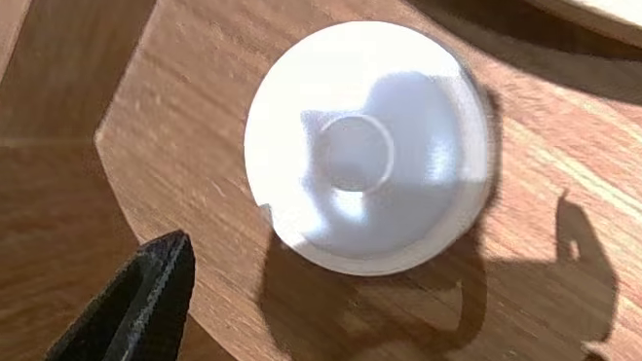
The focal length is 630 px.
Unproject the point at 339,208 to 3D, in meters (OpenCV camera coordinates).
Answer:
(0.007, 0.011, 0.241)

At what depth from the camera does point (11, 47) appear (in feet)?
0.749

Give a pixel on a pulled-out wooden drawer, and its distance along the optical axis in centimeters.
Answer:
(567, 189), 23.3 centimeters

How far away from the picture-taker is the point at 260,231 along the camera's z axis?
280 millimetres

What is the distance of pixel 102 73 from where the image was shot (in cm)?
27.9

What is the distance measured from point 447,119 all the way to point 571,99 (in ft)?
0.154

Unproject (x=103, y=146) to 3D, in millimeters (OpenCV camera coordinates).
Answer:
(-99, -15, 301)

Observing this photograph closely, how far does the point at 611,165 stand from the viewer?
0.227 m

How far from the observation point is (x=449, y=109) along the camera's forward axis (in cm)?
23.1

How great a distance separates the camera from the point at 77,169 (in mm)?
285

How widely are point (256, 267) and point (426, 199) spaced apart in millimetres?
88

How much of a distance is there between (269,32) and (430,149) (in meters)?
0.086

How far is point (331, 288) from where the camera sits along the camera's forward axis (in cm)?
27.1

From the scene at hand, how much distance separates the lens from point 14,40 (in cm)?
22.8

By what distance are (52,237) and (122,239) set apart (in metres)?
0.039
